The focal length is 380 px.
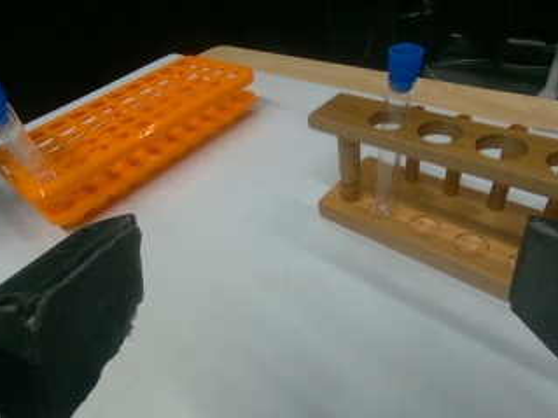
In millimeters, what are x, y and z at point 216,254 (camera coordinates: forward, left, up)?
(276, 45, -33)

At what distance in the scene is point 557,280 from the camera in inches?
2.86

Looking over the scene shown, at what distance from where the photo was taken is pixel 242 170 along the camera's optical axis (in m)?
0.349

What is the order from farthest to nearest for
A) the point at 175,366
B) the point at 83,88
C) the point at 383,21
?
the point at 383,21
the point at 83,88
the point at 175,366

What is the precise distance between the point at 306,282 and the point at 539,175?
5.52 inches

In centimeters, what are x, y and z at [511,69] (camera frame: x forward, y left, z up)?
(169.8, -106.0, 63.8)

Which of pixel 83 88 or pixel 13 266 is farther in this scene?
pixel 83 88

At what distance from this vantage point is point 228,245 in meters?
0.281

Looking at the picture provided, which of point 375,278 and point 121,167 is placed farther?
point 121,167

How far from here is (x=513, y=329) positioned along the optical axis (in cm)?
19.8

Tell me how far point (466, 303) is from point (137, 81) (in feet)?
1.299

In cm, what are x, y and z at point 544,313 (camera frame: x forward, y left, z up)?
(7.6, -5.4, -2.1)

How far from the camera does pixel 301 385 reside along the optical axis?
7.72 inches

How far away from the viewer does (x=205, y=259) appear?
27.4 cm

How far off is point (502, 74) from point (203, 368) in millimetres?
1930

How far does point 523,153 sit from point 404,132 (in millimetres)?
56

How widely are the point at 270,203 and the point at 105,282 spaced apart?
0.237 m

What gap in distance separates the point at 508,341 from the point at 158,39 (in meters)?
1.382

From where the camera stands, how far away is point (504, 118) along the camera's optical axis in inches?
14.82

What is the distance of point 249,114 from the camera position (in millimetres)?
428

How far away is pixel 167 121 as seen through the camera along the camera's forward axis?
346 mm

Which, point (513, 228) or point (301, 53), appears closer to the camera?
point (513, 228)

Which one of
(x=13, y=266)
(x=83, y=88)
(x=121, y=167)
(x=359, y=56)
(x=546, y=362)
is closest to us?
(x=546, y=362)
